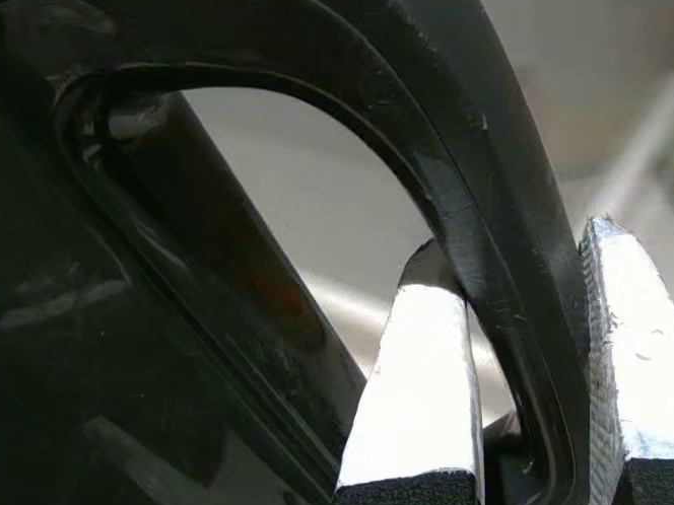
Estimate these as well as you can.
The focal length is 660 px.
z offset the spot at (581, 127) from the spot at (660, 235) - 128 mm.
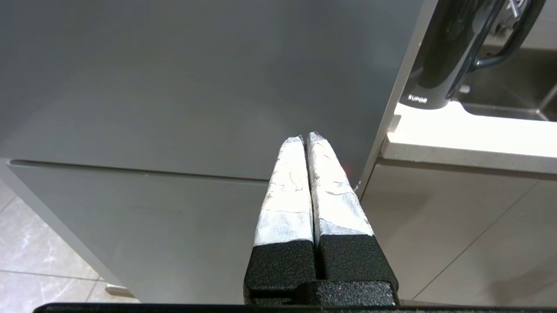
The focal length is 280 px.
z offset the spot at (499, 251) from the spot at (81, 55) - 424 mm.
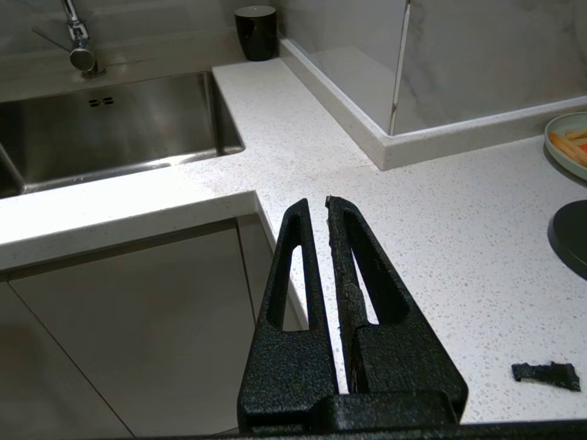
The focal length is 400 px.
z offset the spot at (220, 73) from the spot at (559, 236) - 427 mm.
